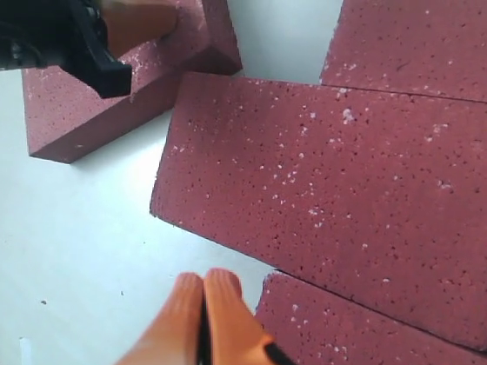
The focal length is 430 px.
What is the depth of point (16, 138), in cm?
55.4
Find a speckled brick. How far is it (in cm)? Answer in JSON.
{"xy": [352, 189], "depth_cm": 24.7}
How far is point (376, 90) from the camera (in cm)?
24.7
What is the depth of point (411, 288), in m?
0.224
